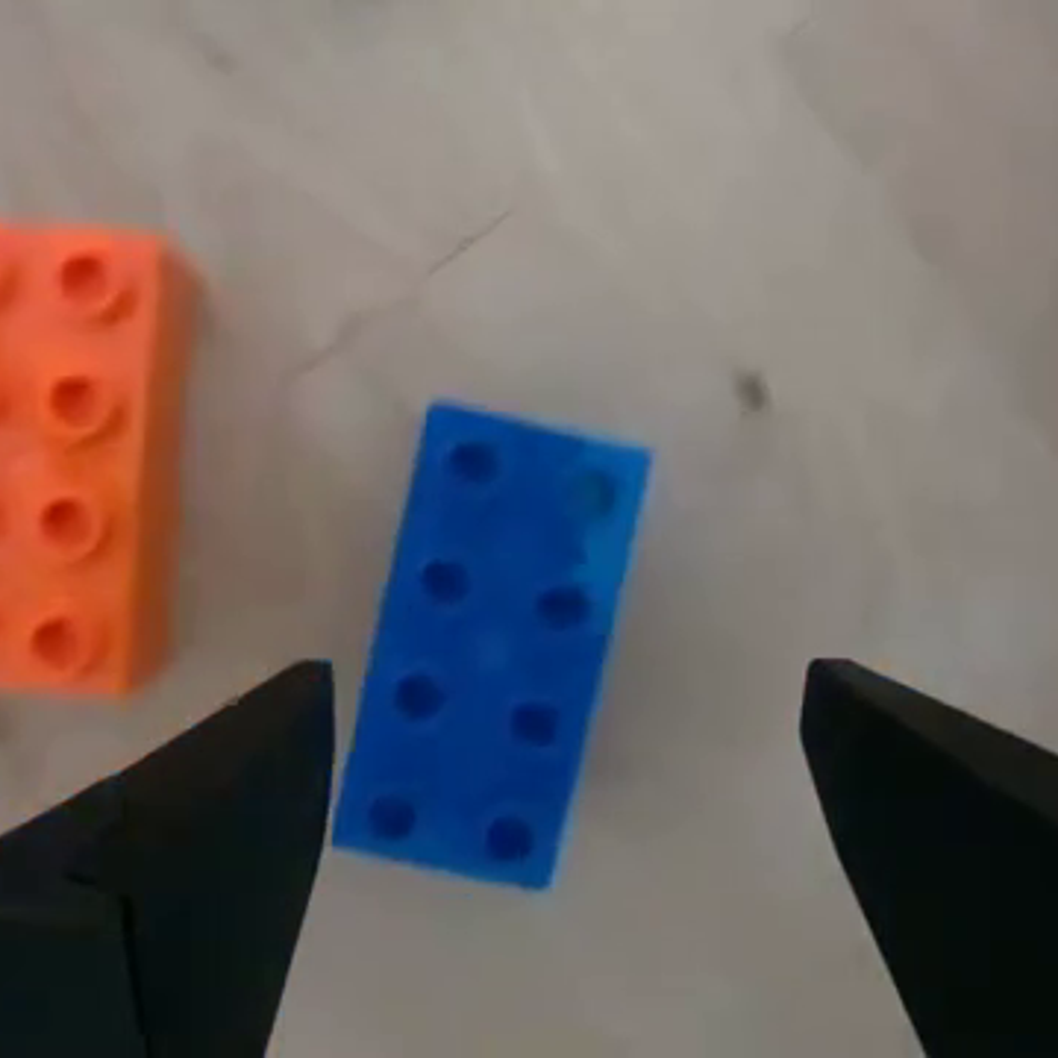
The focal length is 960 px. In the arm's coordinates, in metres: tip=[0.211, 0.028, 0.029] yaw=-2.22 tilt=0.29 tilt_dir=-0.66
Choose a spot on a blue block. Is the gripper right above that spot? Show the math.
Blue block: at (498, 639)
Going straight down, the gripper lands at: (557, 672)
Gap right in the picture: about -0.007 m
Gap up in the picture: about 0.005 m
Picture right, in the arm's axes = (cos(yaw), sin(yaw)) = (cos(-2.22), sin(-2.22)) = (-0.605, -0.797)
Picture up, in the arm's axes = (-sin(yaw), cos(yaw)) = (0.797, -0.605)
Move = gap right * picture right + gap up * picture up = -0.007 * (-0.605, -0.797) + 0.005 * (0.797, -0.605) = (0.008, 0.003) m
Target = tip + move = (0.211, 0.028) + (0.008, 0.003) = (0.219, 0.031) m
Distance to move = sqrt(0.008^2 + 0.003^2) = 0.009 m
Lined up (within 0.02 m)? 0.009 < 0.02, so yes
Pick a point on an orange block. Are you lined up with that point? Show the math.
Orange block: at (39, 456)
Going straight down, the gripper lands at: (557, 672)
Gap right in the picture: about -0.066 m
Gap up in the picture: about 0.028 m
Picture right, in the arm's axes = (cos(yaw), sin(yaw)) = (cos(-2.22), sin(-2.22)) = (-0.605, -0.797)
Picture up, in the arm's axes = (-sin(yaw), cos(yaw)) = (0.797, -0.605)
Move = gap right * picture right + gap up * picture up = -0.066 * (-0.605, -0.797) + 0.028 * (0.797, -0.605) = (0.062, 0.036) m
Target = tip + move = (0.211, 0.028) + (0.062, 0.036) = (0.273, 0.064) m
Distance to move = sqrt(0.062^2 + 0.036^2) = 0.072 m
Lined up (within 0.02 m)? 0.072 >= 0.02, so no
